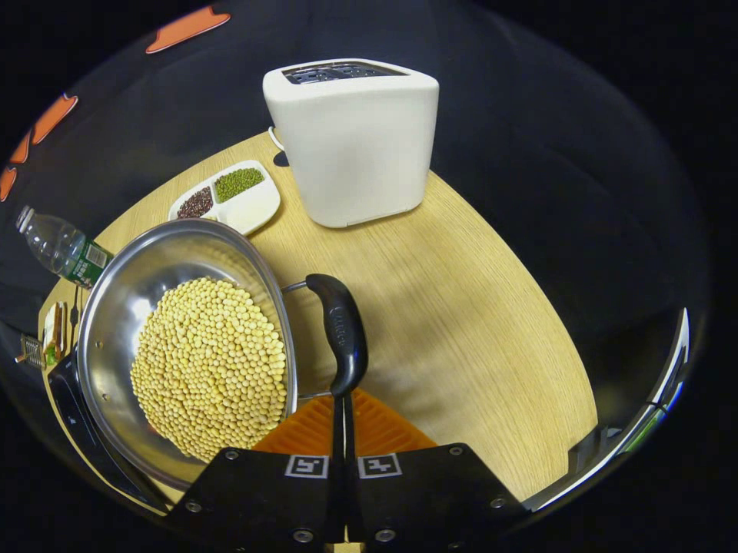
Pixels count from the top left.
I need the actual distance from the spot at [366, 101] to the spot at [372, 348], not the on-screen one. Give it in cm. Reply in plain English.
Somewhere around 19.8 cm.
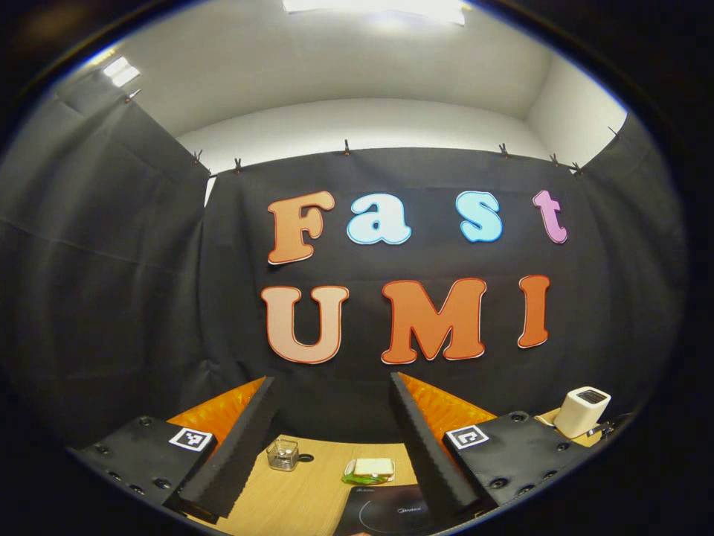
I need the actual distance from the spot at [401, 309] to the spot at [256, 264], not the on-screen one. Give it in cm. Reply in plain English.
Somewhere around 53.2 cm.
